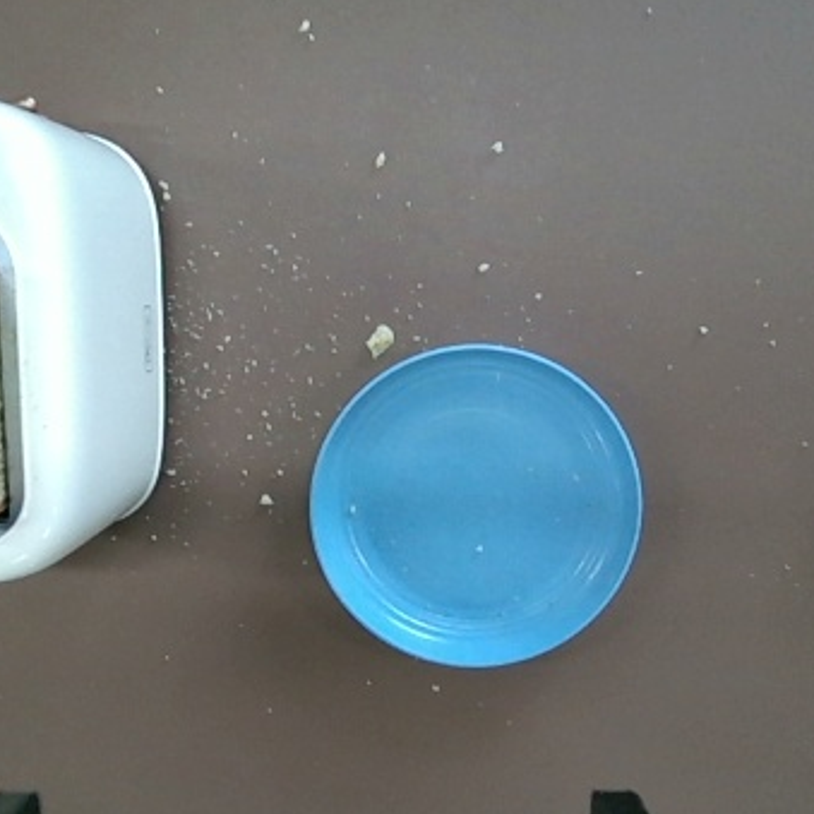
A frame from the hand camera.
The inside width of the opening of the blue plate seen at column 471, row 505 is 18.5 centimeters.
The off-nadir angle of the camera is 7 deg.
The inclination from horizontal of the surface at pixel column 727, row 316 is 0 deg.
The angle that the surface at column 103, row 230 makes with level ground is 89 deg.
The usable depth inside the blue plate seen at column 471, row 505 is 1.8 centimeters.
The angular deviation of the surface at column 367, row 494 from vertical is 82 deg.
